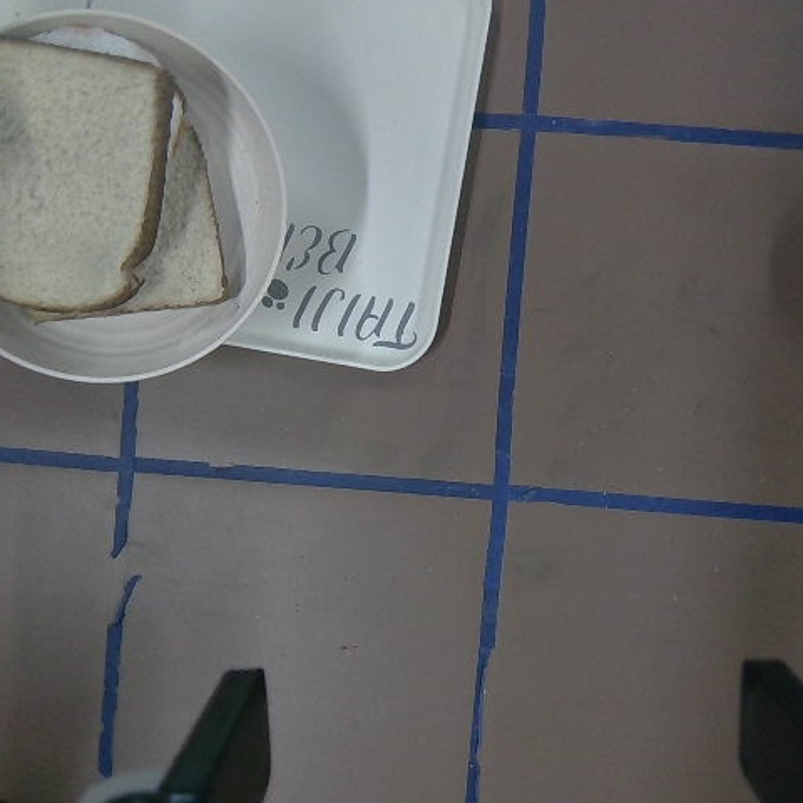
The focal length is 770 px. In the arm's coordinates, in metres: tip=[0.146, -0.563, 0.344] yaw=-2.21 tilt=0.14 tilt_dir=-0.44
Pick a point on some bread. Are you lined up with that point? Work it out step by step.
Bread: at (64, 129)
Going straight down, the gripper lands at: (477, 511)
Error right in the image ≈ -0.213 m
Error up in the image ≈ 0.215 m
Image right, in the arm's axes = (cos(yaw), sin(yaw)) = (cos(-2.21), sin(-2.21)) = (-0.597, -0.803)
Image up, in the arm's axes = (-sin(yaw), cos(yaw)) = (0.803, -0.597)
Move = error right × image right + error up × image up = -0.213 × (-0.597, -0.803) + 0.215 × (0.803, -0.597) = (0.300, 0.043) m
New position = tip + move = (0.146, -0.563) + (0.300, 0.043) = (0.446, -0.520) m
Length of the move = √(0.300² + 0.043²) = 0.303 m
Lined up (within 0.02 m)? 0.303 ≥ 0.02, so no
